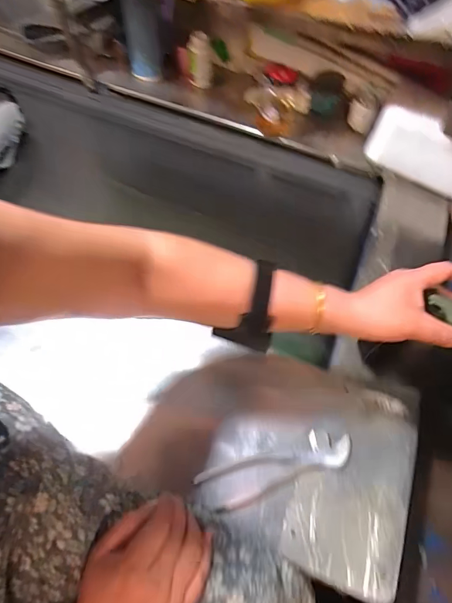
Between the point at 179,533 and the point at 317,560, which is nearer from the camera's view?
the point at 179,533

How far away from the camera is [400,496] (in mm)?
468

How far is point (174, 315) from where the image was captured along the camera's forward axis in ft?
1.28

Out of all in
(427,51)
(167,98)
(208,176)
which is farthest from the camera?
(167,98)

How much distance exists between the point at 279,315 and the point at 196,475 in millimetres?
218

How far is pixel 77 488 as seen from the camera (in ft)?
1.34

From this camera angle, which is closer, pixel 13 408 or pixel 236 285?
pixel 236 285

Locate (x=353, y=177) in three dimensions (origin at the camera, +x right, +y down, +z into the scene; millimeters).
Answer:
(275, -267, 818)

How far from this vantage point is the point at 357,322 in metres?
0.40

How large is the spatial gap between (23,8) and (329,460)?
3.846 ft

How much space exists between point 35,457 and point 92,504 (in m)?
0.07

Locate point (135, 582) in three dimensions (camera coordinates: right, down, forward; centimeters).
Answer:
(-7.3, 23.3, 35.2)

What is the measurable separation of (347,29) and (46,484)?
729 mm

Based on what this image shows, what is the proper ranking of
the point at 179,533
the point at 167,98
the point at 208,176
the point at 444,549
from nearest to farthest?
the point at 179,533
the point at 444,549
the point at 208,176
the point at 167,98

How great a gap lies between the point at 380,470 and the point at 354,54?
2.663 ft

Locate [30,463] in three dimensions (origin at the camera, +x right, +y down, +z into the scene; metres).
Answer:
(-0.194, 0.161, 0.431)

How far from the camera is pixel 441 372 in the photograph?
0.44 m

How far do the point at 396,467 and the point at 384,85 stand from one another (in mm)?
802

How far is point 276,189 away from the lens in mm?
820

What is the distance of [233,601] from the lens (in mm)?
372

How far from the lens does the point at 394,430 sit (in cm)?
51.1

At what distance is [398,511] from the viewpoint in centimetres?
46.0
